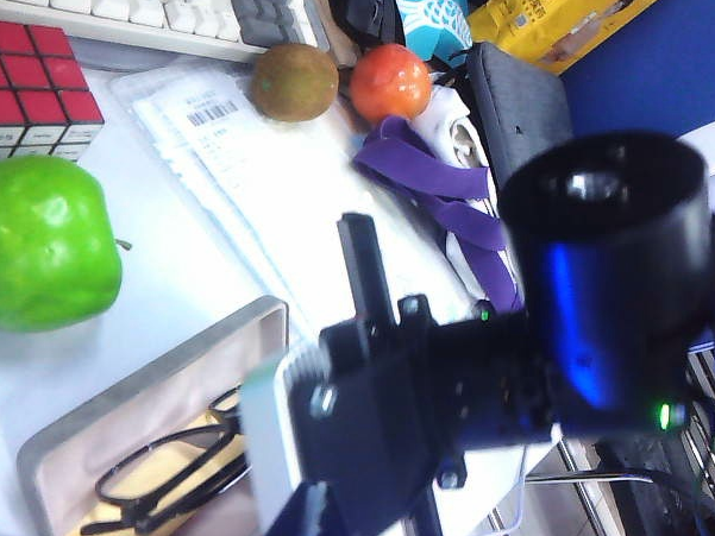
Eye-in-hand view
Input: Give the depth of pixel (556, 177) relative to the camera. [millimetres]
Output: 183 mm
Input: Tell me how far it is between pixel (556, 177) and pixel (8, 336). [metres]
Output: 0.259 m
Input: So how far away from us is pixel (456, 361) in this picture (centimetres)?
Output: 21.6 cm
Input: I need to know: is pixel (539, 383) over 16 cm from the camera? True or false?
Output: true
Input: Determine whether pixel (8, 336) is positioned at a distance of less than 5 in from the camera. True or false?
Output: false
